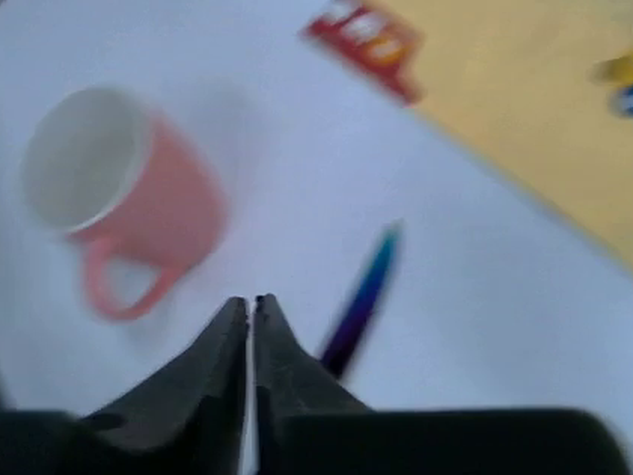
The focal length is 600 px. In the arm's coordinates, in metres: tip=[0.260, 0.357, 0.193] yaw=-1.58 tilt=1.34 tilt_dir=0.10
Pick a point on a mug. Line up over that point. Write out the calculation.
Mug: pixel (168, 217)
Going straight down, the gripper lands at: (396, 406)
Error right in the image ~ -0.094 m
Error up in the image ~ 0.090 m
Image right, in the arm's axes = (cos(yaw), sin(yaw)) = (cos(-1.58), sin(-1.58)) = (-0.009, -1.000)
Image up, in the arm's axes = (-sin(yaw), cos(yaw)) = (1.000, -0.009)
Move = error right * image right + error up * image up = -0.094 * (-0.009, -1.000) + 0.090 * (1.000, -0.009) = (0.091, 0.093) m
Target = tip + move = (0.260, 0.357) + (0.091, 0.093) = (0.351, 0.450) m
Distance to move = sqrt(0.091**2 + 0.093**2) = 0.130 m
Already lined up (within 0.02 m)? 0.130 >= 0.02, so no
